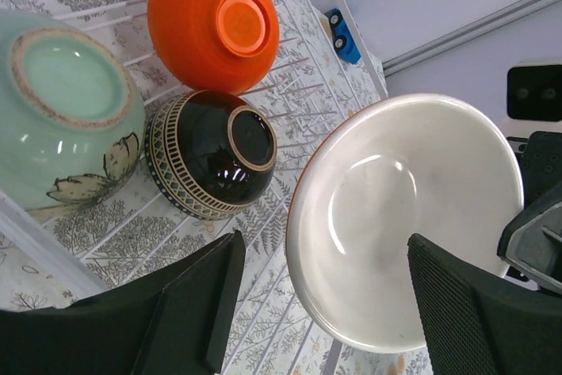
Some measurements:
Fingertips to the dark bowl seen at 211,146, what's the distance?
About 0.137 m.
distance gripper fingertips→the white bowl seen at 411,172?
Close to 0.059 m.
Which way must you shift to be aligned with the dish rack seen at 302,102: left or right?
Left, no doubt.
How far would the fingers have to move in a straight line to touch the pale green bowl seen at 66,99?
Close to 0.144 m.
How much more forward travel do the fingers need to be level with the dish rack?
About 0.341 m.
